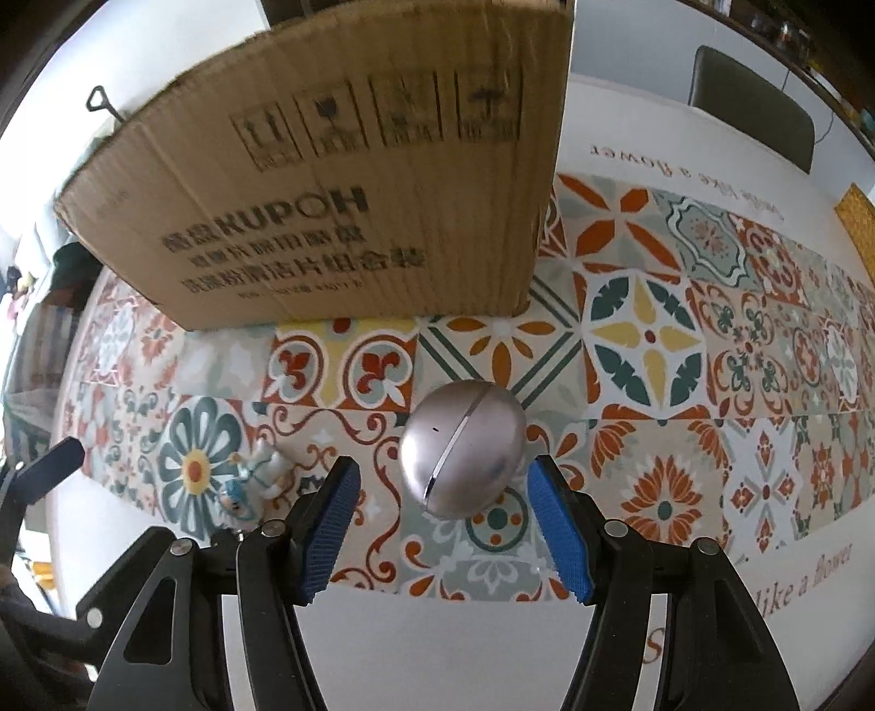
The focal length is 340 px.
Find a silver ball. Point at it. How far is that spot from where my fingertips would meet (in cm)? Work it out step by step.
Where the fingertips would meet: pixel (445, 469), depth ≈ 12.9 cm
Silver ball: pixel (463, 440), depth ≈ 13.2 cm
Forward = object depth - fingertip depth = 13.2 - 12.9 = 0.3 cm
Right of the fingertips ≈ 0.7 cm
Down from the fingertips ≈ -1.1 cm
Total distance = √(forward² + right² + down²) = √(0.3² + 0.7² + (-1.1)²) = 1.3 cm
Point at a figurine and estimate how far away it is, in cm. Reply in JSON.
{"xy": [244, 495], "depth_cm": 13.7}
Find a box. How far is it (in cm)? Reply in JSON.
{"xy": [362, 159], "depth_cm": 8.3}
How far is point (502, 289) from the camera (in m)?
0.153
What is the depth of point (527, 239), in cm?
11.8
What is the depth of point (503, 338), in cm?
17.7
